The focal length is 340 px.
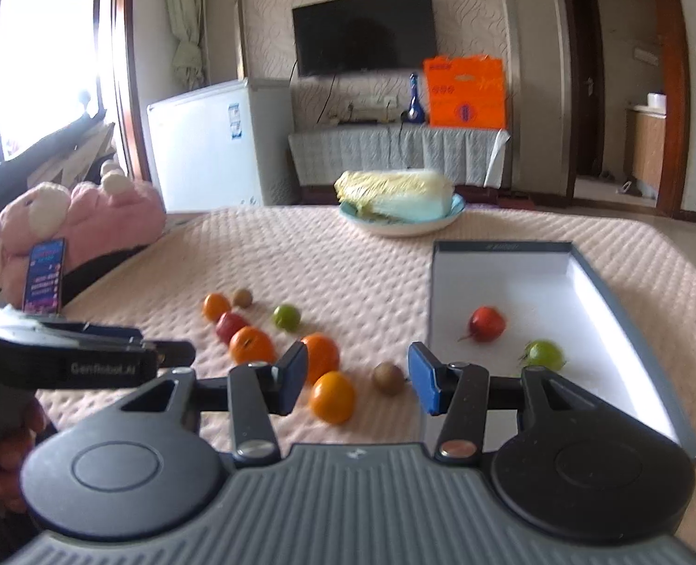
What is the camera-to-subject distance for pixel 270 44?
1.956 m

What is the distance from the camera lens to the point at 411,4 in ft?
5.033

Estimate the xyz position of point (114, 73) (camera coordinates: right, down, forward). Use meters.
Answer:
(-1.609, -1.392, 1.614)

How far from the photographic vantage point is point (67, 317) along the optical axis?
1.212 feet

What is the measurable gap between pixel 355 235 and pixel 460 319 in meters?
0.260

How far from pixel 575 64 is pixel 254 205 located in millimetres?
2173

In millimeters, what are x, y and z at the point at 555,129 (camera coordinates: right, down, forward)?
(1278, -933, 1691)

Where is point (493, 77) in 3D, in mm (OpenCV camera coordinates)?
(703, -988, 1345)

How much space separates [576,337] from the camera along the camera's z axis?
262 millimetres

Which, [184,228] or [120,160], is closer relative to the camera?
[184,228]

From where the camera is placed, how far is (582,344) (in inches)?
9.92

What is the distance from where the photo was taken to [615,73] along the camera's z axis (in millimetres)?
2072

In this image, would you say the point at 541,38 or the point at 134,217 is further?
the point at 541,38

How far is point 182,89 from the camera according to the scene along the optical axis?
2.105 m

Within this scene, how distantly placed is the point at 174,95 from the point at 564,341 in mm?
2745

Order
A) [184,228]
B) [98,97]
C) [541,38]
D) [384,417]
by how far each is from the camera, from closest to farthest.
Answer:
[384,417]
[184,228]
[541,38]
[98,97]

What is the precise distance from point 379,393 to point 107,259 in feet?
1.621

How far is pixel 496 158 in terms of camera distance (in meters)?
1.560

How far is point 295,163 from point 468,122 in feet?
3.335

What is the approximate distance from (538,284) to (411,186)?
24.2 cm

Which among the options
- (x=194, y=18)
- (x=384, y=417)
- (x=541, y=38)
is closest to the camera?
(x=384, y=417)

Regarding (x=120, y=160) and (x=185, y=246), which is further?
(x=120, y=160)

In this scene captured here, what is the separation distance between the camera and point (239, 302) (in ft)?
1.199
